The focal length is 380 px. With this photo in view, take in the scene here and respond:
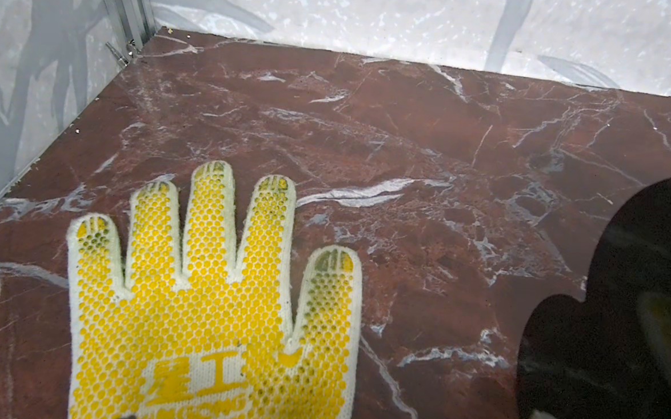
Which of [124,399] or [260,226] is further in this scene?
[260,226]

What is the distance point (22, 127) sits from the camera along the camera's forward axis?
31.3 cm

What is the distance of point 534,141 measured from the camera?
1.037 feet

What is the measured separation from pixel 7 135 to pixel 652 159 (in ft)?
1.691

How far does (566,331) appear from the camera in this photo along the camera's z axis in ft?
0.671

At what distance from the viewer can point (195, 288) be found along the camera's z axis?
19.6cm

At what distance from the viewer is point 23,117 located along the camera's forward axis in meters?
0.316

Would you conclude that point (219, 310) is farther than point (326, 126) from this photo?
No

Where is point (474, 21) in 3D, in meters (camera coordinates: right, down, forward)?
(0.141, -0.178, 0.396)

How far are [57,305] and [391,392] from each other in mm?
170

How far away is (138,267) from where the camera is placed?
198 millimetres

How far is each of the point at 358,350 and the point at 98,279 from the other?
135mm

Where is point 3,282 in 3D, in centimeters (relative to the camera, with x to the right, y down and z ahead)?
(-17.3, 3.6, 19.7)

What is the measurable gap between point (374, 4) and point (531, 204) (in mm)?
250

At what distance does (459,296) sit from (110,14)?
42.1 cm

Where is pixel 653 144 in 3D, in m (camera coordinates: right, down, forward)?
(0.266, -0.051, 0.326)

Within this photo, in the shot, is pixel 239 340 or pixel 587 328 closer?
pixel 239 340

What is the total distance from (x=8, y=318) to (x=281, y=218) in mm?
142

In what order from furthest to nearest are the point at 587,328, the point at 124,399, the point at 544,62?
the point at 544,62
the point at 587,328
the point at 124,399

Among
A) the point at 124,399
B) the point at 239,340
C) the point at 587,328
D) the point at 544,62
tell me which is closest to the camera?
the point at 124,399

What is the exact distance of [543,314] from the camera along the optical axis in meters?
0.211

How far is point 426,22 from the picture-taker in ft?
1.316

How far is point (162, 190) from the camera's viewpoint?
233 mm
